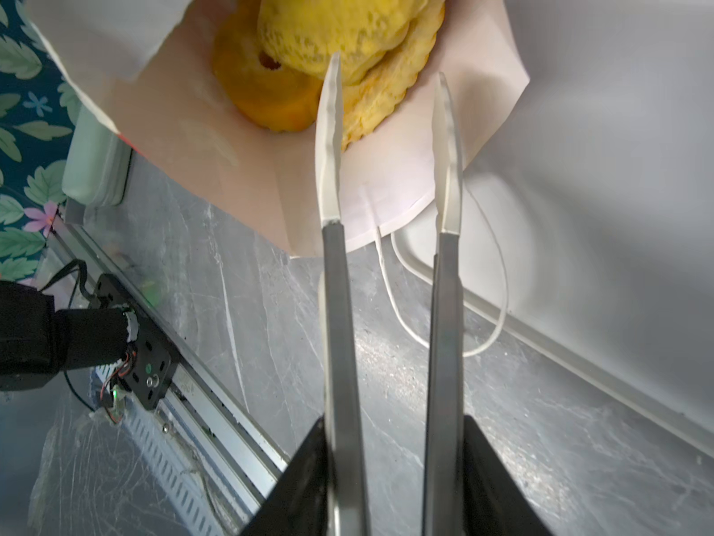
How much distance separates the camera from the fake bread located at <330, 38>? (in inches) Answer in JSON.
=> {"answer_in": 7}
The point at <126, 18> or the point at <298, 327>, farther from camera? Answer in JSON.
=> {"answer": "point at <298, 327>"}
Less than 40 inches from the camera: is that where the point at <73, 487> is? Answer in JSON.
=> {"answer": true}
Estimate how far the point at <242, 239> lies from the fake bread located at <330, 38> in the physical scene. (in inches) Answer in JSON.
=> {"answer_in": 9}
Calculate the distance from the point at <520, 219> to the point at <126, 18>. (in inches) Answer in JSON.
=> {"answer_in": 9}
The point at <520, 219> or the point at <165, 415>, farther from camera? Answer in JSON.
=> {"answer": "point at <165, 415>"}
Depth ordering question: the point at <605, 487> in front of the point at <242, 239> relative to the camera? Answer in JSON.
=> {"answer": true}
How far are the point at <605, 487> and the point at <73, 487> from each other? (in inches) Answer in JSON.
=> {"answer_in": 24}
